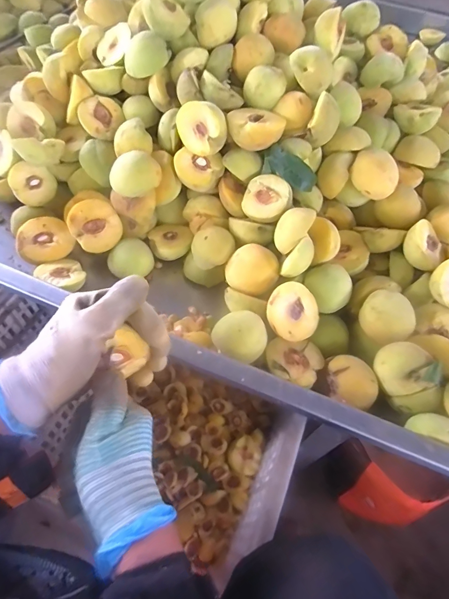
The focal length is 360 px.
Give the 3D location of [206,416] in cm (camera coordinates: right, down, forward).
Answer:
(-3.2, 21.4, 66.5)

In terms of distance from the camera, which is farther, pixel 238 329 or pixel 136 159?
pixel 136 159

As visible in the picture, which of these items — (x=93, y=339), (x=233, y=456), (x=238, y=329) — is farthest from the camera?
(x=233, y=456)

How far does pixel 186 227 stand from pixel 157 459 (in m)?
0.377

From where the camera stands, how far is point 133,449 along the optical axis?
0.928 ft

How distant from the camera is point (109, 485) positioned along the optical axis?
26.1 centimetres

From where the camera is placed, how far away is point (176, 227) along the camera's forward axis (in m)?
0.499

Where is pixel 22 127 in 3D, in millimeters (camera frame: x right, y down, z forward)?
(-277, -236, 497)

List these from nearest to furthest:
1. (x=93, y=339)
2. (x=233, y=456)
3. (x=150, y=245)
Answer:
1. (x=93, y=339)
2. (x=150, y=245)
3. (x=233, y=456)

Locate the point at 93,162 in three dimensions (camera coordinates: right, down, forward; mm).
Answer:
(-177, -184, 488)

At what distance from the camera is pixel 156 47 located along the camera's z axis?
0.455m

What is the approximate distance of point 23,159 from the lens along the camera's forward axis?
1.568 ft

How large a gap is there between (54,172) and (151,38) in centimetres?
21.8

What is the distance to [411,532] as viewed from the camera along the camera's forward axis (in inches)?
29.51

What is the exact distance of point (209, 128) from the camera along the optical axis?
1.390 ft

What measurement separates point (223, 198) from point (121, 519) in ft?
1.168

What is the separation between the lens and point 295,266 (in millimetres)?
408

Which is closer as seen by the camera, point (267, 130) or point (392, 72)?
point (267, 130)

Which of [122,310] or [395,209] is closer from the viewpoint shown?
[122,310]

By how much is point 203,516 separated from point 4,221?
546 mm

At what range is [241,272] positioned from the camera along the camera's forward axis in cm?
42.1

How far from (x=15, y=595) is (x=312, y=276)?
419 mm

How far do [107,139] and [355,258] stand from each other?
1.191 feet
